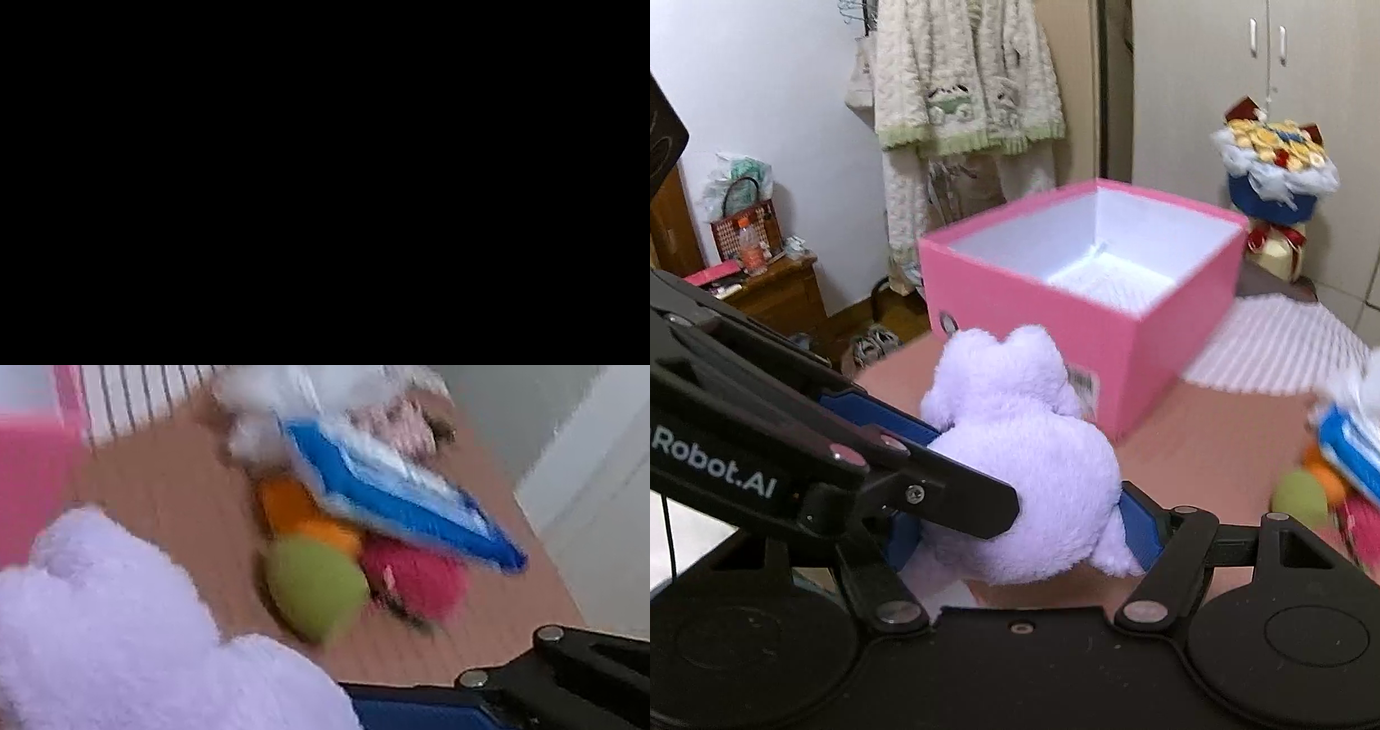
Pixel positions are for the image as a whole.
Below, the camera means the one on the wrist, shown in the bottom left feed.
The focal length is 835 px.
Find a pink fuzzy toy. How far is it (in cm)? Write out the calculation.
Pixel: (419, 589)
Opposite edges: (399, 615), (422, 548)
Span in pixels = √((422 - 399)² + (615 - 548)²) = 71 px
True span ≈ 3.4 cm
Distance = focal length · true span / span in pixels = 835 · 3.4 / 71 = 40.0 cm
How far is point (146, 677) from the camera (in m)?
0.15
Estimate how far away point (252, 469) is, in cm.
43.4
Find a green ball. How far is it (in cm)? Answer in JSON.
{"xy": [313, 589], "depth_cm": 35.3}
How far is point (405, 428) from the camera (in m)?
0.44
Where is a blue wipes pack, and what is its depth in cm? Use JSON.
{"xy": [397, 493], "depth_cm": 36.6}
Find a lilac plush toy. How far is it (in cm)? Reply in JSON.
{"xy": [162, 711], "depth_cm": 14.9}
